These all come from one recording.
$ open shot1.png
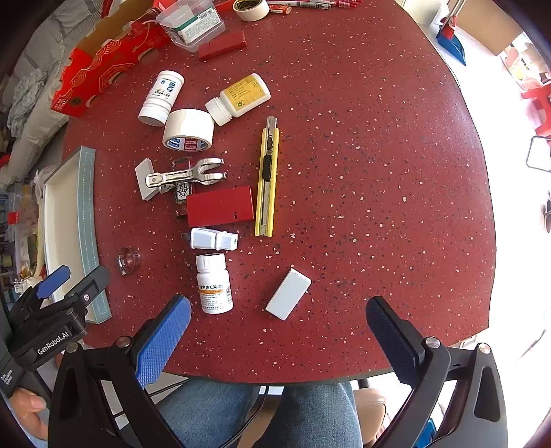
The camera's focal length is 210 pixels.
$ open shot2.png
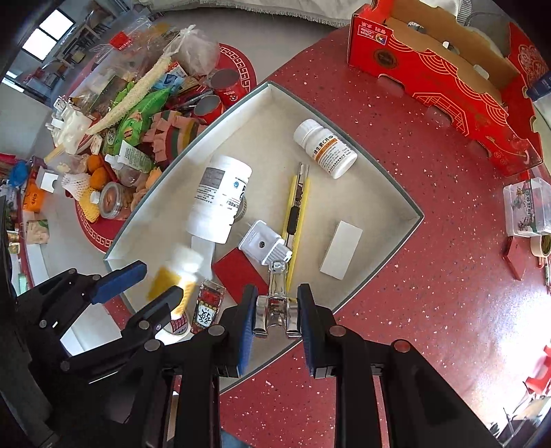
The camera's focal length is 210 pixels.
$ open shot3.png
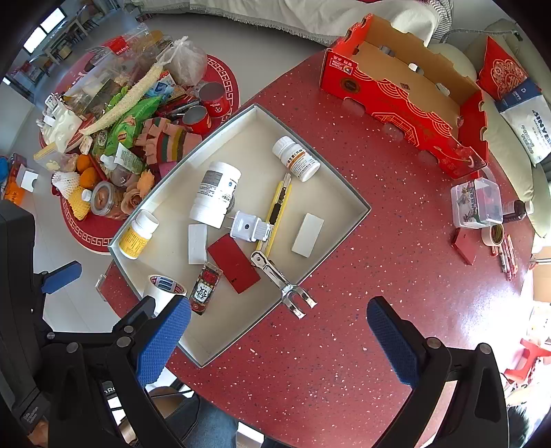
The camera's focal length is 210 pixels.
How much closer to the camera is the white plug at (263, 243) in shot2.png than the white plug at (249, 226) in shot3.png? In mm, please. 59 mm
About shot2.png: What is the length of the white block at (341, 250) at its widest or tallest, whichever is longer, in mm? ~50 mm
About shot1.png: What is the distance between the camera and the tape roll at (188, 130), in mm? ~167 mm
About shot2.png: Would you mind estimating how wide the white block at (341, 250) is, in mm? ~24 mm
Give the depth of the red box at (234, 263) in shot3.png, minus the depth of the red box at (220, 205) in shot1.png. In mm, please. 46 mm
